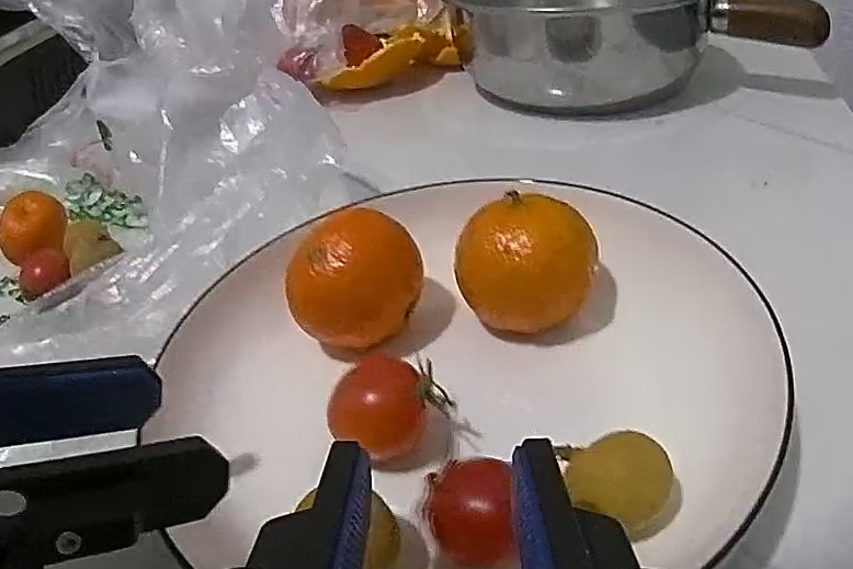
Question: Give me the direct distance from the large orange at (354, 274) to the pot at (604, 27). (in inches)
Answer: 8.0 in or so.

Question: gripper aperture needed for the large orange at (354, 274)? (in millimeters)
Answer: I'd put it at 40 mm.

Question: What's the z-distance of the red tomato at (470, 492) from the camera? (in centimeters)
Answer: Depth: 13.4 cm.

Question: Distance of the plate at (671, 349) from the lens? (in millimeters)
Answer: Looks like 193 mm.

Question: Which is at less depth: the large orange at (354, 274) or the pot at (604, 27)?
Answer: The nearer one is the large orange.

